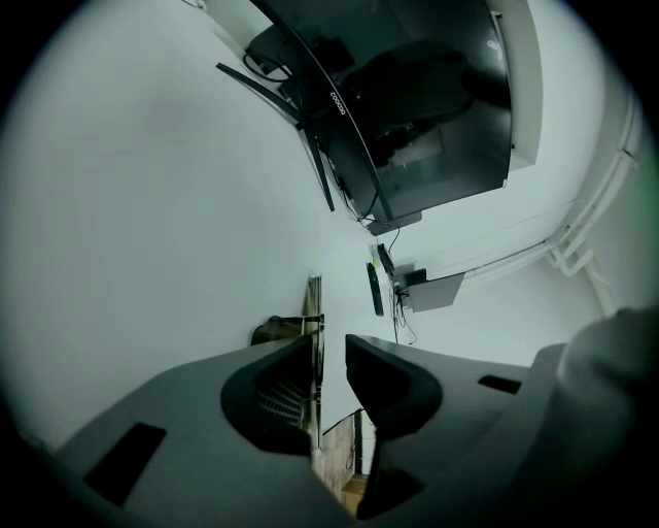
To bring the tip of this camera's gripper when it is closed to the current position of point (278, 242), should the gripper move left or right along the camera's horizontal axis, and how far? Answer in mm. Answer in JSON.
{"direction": "left", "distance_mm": 57}

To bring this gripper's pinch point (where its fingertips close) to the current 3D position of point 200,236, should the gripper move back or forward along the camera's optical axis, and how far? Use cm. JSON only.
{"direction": "back", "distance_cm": 2.8}

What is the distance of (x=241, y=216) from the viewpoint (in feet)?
0.382

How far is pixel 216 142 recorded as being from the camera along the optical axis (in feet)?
0.334

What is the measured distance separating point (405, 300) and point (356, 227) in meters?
0.881

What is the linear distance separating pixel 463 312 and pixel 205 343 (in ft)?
6.209

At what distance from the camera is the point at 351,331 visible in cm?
24.6

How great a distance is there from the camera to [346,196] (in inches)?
20.76

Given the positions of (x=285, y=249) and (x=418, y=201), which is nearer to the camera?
(x=285, y=249)

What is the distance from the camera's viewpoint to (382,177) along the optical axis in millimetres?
314

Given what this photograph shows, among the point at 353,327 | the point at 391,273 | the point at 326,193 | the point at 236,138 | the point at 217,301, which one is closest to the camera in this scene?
the point at 217,301

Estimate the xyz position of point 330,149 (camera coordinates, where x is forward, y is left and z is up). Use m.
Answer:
(0.375, -0.005, 0.310)

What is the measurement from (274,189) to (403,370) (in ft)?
0.636

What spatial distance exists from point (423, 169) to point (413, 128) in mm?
94

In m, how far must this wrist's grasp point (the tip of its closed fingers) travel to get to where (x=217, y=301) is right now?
0.086

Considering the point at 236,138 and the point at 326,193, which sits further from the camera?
the point at 326,193

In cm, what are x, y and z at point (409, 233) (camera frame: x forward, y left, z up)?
(79.7, -44.6, 15.4)

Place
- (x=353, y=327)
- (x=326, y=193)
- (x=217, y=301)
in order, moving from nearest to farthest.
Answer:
(x=217, y=301)
(x=353, y=327)
(x=326, y=193)

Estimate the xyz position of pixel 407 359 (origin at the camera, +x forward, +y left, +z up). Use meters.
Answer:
(0.059, -0.035, -0.044)

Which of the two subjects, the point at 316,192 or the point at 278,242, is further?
the point at 316,192

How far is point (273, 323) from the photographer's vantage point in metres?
0.117

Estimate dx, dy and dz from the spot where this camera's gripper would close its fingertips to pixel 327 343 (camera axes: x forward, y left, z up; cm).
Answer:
(6.7, 0.8, -4.7)

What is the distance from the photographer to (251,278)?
0.112m

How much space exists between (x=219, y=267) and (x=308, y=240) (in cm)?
12.5

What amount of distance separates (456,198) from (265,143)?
444mm

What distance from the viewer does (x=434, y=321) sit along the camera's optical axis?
132.0cm

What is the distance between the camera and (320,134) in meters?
0.340
